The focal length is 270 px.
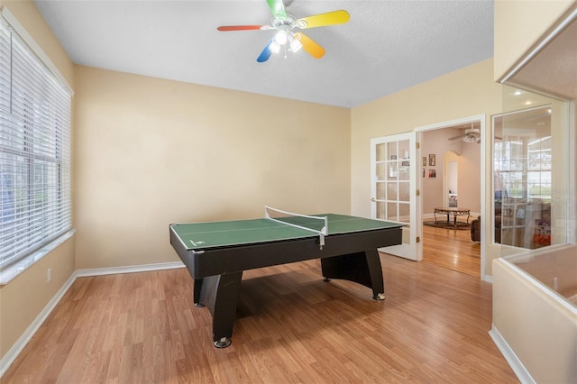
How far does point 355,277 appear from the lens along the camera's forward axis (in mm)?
2959

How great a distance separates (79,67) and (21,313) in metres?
2.87

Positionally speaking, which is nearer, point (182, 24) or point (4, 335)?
point (4, 335)

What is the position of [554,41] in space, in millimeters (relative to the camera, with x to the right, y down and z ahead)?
(1500, -845, 1535)

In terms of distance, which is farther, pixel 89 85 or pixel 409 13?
pixel 89 85

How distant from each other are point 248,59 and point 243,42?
0.39 metres

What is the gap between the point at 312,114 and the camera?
4969 mm

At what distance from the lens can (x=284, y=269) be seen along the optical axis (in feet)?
12.3

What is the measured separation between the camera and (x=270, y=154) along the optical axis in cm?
457

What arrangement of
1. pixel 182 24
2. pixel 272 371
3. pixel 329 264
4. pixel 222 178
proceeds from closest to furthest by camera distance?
pixel 272 371 → pixel 182 24 → pixel 329 264 → pixel 222 178

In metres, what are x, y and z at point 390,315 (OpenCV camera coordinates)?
(0.92, 1.11, 2.45)

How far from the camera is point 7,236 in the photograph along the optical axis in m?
1.91

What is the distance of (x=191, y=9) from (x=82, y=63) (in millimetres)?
1980

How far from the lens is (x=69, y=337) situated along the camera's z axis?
2094mm

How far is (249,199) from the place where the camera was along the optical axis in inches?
173

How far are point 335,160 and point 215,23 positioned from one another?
10.8ft

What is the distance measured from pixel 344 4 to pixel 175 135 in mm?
2724

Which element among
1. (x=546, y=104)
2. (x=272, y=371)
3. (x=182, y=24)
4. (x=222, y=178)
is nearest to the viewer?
(x=272, y=371)

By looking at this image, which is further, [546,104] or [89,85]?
[89,85]

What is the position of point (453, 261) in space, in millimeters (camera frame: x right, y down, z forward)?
(2454, 1042, 4066)

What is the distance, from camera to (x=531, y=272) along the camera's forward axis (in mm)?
1815

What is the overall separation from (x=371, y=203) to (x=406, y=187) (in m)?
0.75

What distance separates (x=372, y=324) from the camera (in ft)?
7.48
